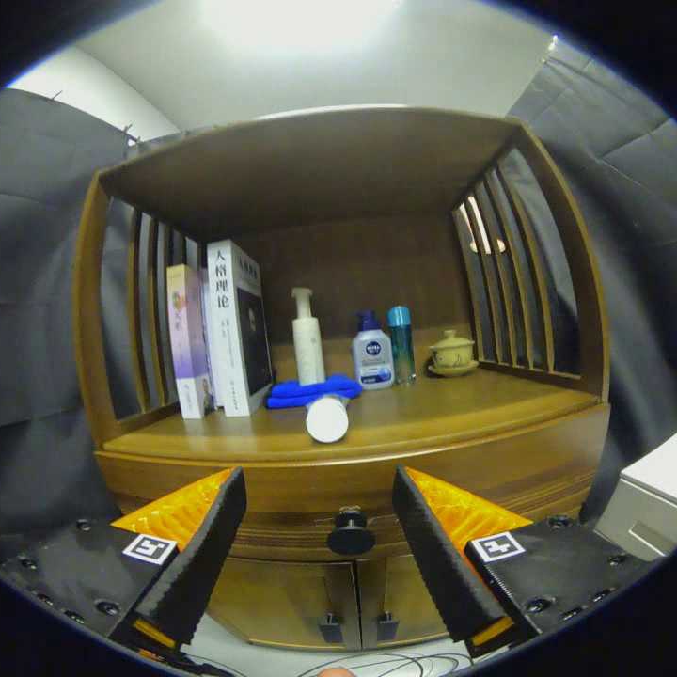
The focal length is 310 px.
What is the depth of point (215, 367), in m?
0.399
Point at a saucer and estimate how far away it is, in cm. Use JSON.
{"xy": [435, 369], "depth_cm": 48.6}
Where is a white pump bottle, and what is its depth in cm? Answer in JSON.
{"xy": [306, 332], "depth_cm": 46.6}
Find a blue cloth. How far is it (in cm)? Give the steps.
Location: (290, 393)
Edges: (268, 397), (358, 384)
Apparent span = √((358 − 268)² + (397 − 384)²) = 91 px
True span ≈ 12.5 cm
Distance = focal length × true span / apparent span = 310 × 12.5 / 91 = 42.6 cm
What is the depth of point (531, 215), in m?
0.968
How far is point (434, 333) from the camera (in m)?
0.558
